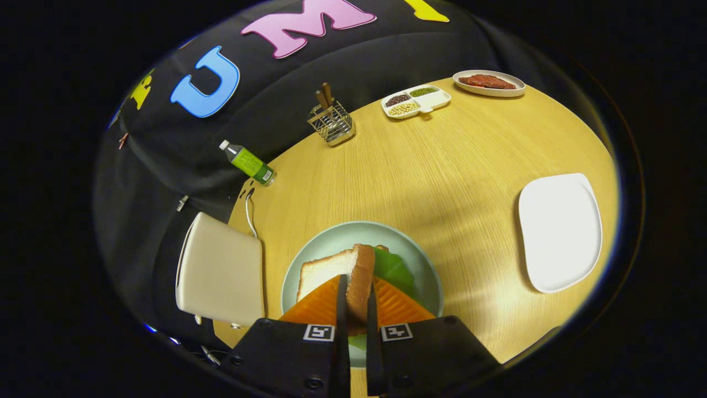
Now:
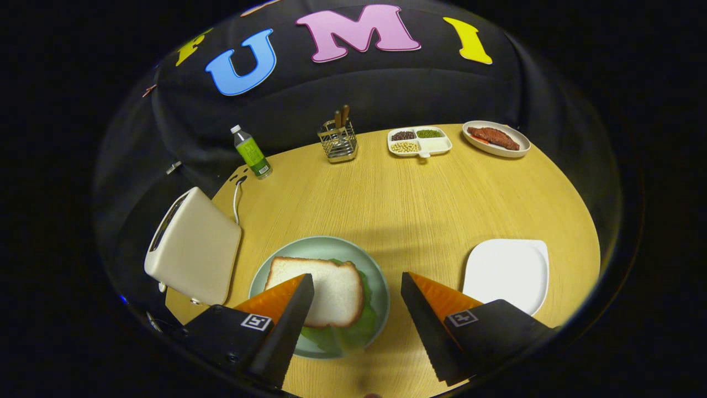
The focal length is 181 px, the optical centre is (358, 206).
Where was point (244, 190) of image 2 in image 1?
[255, 202]
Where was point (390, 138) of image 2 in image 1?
[384, 105]
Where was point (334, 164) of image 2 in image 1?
[335, 146]
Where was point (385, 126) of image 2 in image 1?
[376, 97]
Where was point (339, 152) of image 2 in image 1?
[336, 132]
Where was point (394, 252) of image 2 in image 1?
[430, 221]
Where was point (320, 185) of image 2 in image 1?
[327, 171]
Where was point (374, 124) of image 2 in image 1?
[363, 99]
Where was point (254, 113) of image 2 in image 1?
[239, 124]
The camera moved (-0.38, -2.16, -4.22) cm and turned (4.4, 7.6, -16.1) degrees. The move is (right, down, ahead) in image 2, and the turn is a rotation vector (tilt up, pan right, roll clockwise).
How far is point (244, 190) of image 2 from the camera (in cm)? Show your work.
Same point in image 1: (255, 202)
Lens distortion: too large to triangulate
Estimated depth: about 50.4 cm
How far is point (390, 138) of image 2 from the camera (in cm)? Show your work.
Same point in image 1: (384, 105)
Lens distortion: too large to triangulate
Estimated depth: about 45.4 cm
